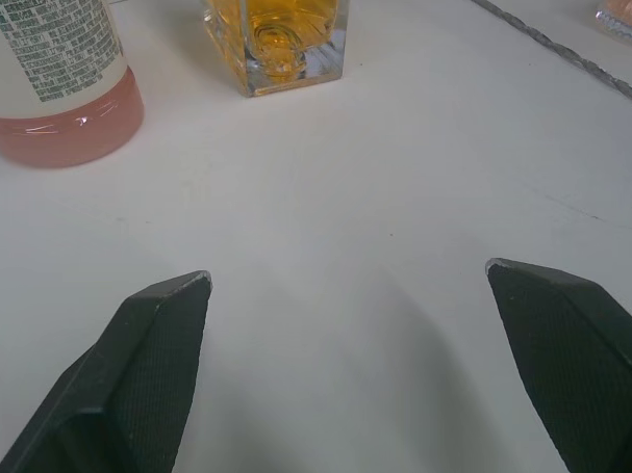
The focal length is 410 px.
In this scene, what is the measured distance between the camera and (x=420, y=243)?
0.145 metres

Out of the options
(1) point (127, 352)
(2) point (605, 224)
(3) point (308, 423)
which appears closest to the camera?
(1) point (127, 352)

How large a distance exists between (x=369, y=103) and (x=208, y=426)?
15.8cm

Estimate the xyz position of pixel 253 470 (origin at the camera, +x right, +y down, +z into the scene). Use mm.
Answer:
(-16, 58, 100)

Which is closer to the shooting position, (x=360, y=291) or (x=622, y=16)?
(x=360, y=291)

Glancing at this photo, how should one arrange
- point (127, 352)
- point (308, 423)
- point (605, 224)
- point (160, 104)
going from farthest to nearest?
point (160, 104) → point (605, 224) → point (308, 423) → point (127, 352)

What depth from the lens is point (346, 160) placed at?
0.173m

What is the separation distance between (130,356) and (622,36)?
1.012ft

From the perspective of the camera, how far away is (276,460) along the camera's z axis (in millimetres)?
102

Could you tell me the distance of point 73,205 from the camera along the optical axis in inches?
6.11

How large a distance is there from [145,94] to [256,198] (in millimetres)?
92

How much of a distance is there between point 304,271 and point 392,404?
0.050 m

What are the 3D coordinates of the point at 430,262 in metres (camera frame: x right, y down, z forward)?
(0.039, 0.009, 0.140)

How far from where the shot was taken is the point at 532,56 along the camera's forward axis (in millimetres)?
229

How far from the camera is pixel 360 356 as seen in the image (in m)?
0.120

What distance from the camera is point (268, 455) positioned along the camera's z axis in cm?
10.2

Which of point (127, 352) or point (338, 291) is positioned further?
point (338, 291)

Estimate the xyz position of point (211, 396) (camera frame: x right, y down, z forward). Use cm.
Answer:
(-2.8, 4.4, 11.0)

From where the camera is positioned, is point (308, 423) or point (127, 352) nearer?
point (127, 352)

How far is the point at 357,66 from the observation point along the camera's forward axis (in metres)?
0.220

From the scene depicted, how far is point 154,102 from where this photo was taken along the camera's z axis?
196 mm

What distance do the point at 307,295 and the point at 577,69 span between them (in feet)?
0.664
